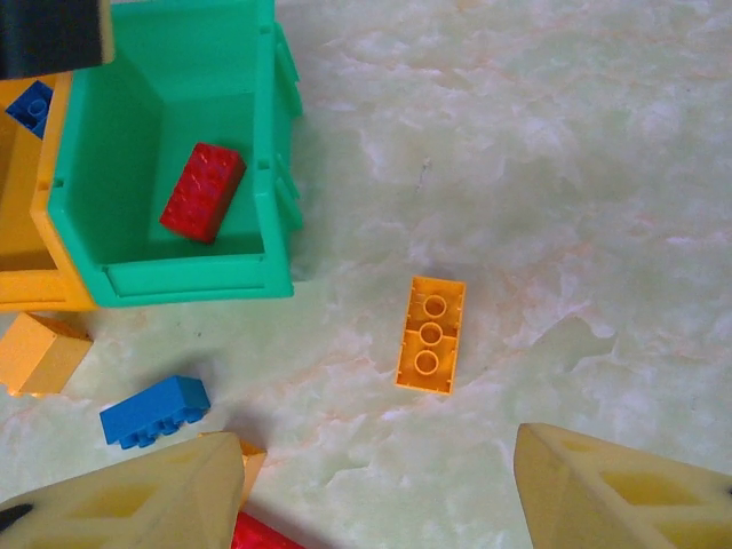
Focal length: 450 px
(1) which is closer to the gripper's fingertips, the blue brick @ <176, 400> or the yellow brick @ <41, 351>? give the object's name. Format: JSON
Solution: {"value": "blue brick"}
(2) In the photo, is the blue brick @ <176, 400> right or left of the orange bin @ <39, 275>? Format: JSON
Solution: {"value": "right"}
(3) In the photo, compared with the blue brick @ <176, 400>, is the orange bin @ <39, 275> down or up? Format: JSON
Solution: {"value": "up"}
